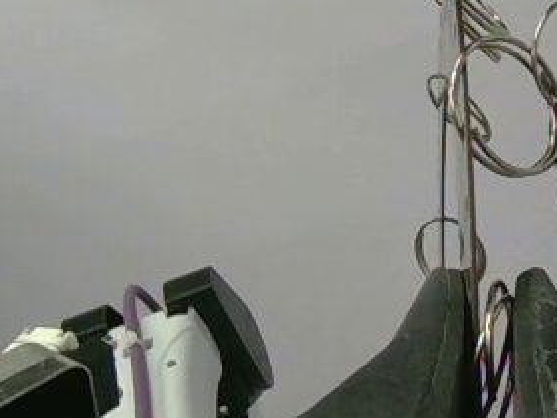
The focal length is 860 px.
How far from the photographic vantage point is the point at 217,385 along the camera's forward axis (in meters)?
0.529

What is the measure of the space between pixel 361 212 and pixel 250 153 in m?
0.125

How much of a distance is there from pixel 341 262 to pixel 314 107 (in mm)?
158

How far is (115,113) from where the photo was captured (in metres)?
0.847

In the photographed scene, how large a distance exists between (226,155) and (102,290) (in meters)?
0.169

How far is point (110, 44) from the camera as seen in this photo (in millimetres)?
838

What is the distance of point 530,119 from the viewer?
2.880 ft

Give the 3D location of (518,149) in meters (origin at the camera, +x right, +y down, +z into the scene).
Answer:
(0.252, -0.063, 0.881)

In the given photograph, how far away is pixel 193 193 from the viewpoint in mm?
862

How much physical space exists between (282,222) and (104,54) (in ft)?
0.739

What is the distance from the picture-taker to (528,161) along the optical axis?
2.893 ft

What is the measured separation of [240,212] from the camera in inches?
34.19

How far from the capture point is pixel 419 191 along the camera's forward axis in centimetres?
88.2

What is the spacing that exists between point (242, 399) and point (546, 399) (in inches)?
19.89

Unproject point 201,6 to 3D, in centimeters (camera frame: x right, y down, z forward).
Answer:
(-6.8, -19.0, 84.0)

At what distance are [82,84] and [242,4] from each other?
16.1cm

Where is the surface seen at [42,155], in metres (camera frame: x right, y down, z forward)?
(-0.204, -0.049, 0.847)

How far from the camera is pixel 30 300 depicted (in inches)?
33.94
